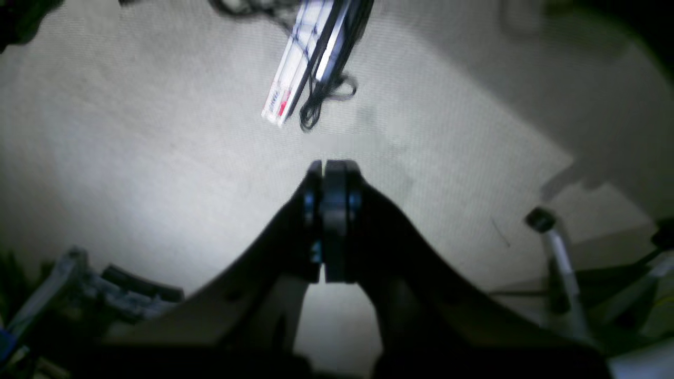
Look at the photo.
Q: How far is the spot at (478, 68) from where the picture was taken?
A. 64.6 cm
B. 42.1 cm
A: A
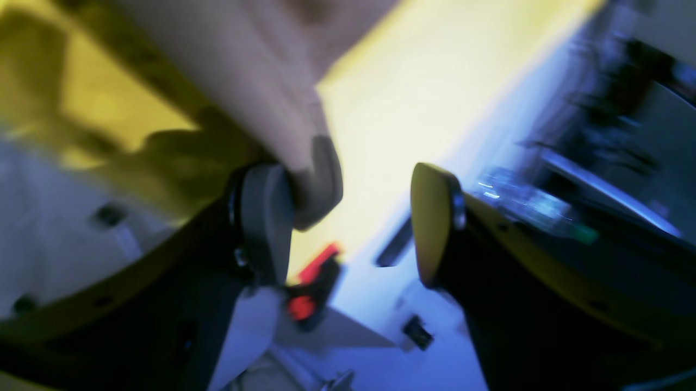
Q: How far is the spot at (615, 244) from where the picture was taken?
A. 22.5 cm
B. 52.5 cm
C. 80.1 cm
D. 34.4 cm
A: B
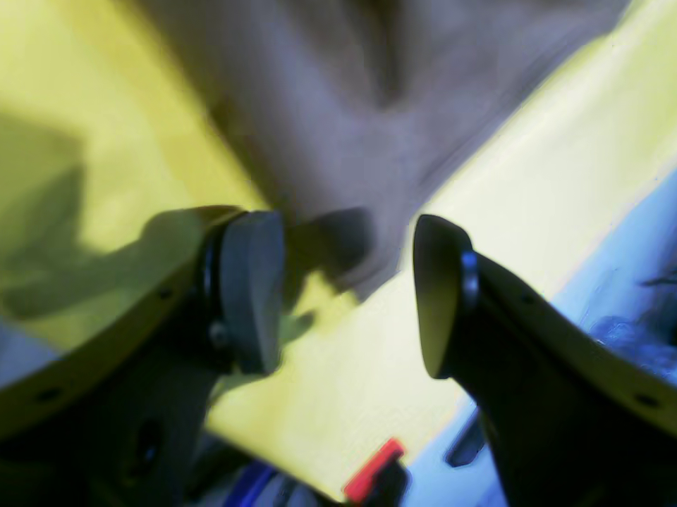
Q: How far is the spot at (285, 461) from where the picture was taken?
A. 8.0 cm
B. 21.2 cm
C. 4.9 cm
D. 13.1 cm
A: B
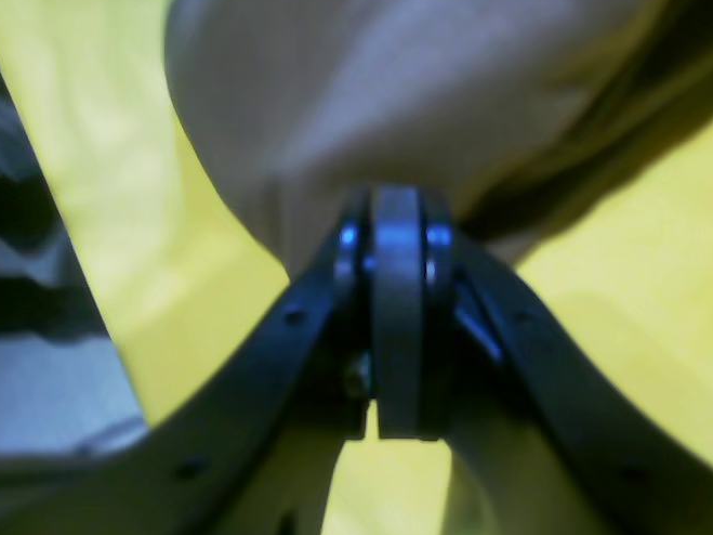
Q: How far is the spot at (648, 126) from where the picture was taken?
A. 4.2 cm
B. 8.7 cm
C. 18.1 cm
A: C
